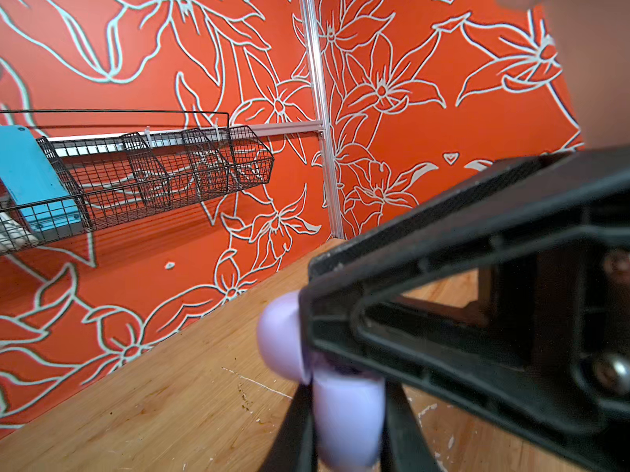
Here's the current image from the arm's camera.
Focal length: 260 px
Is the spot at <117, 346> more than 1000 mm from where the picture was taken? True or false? false
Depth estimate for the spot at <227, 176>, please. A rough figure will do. The depth is 651 mm.
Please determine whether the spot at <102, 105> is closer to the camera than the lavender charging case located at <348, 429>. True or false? false
